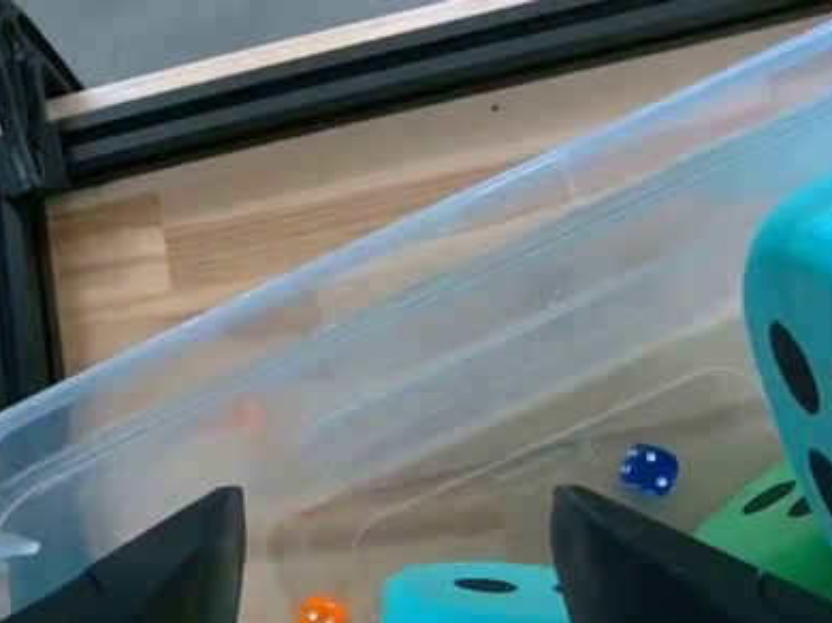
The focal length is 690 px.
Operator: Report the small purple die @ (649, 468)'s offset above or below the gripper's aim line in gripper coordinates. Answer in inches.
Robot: down 1.9 in
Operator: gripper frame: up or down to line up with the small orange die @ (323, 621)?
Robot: down
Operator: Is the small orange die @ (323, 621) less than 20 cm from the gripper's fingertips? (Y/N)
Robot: Y
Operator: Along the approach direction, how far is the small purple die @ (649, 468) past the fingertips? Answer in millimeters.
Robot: 110 mm
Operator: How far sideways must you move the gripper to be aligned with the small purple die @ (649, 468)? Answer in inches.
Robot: right 3.6 in
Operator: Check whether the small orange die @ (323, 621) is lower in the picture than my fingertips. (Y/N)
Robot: Y
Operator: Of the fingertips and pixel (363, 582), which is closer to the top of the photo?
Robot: the fingertips
